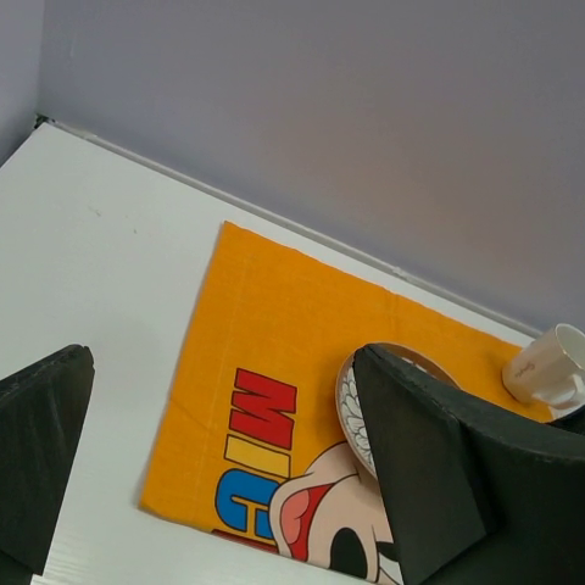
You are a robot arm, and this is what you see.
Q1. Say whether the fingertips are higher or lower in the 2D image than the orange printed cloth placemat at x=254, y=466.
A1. higher

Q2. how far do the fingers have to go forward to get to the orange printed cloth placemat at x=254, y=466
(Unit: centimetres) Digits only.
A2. 8.7

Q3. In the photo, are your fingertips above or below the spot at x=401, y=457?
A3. above

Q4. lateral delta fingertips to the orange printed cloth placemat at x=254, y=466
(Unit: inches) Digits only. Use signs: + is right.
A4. +0.7

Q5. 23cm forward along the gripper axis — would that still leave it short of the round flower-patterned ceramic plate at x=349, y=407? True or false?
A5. false

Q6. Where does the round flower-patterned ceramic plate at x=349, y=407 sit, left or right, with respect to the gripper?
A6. right

